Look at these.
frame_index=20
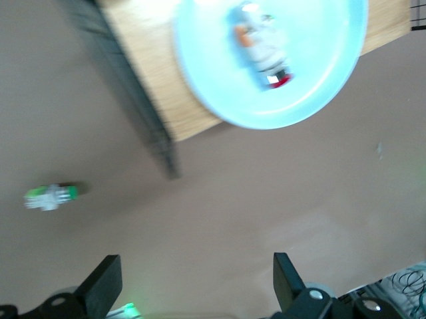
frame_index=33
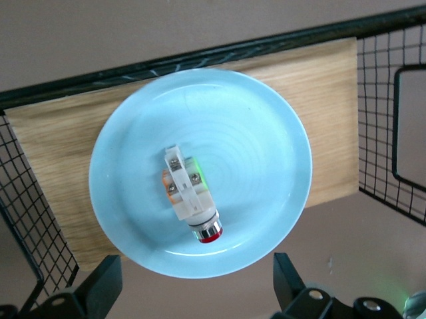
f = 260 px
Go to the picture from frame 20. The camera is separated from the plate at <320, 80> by 0.282m.
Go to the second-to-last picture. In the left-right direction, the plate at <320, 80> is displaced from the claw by 0.126m right.
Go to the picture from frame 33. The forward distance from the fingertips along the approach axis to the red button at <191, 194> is 0.031m.
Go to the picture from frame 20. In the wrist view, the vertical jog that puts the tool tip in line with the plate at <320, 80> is 0.141m up.
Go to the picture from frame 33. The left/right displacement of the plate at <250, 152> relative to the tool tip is 0.042m right.
